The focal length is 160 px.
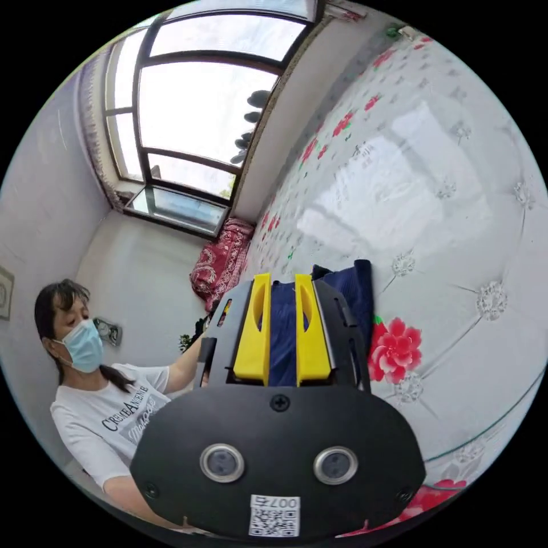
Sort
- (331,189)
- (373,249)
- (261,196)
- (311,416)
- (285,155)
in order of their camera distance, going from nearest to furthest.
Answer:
(311,416)
(373,249)
(331,189)
(285,155)
(261,196)

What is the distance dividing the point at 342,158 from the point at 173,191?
2.22 metres

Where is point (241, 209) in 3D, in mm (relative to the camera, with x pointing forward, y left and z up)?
(1726, 392, 824)

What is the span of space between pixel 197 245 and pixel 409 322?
95.41 inches

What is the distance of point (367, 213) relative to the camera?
0.23m

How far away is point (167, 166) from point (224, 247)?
1322 mm

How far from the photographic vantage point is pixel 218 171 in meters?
1.55

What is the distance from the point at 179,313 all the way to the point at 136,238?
4.209 ft

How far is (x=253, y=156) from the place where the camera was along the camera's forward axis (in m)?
1.10

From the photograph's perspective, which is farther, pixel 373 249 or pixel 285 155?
pixel 285 155

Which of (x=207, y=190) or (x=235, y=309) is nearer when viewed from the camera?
(x=235, y=309)

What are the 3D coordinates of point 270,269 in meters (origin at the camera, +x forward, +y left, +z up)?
(0.684, 0.024, 0.050)

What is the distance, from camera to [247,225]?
1841 millimetres

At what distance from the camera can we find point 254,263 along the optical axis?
3.606ft

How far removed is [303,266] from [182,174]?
7.002ft

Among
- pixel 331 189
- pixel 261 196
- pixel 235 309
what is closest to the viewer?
pixel 235 309

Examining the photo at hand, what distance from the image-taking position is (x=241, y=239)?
1793 mm

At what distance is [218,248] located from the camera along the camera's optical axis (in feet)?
5.76

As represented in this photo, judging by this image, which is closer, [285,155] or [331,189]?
[331,189]

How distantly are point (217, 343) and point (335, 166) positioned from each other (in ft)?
1.74

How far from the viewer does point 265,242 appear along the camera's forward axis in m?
0.99

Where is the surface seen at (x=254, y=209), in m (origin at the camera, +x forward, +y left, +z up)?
(1.718, 0.244, 0.814)

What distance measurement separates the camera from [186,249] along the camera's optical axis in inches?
80.60
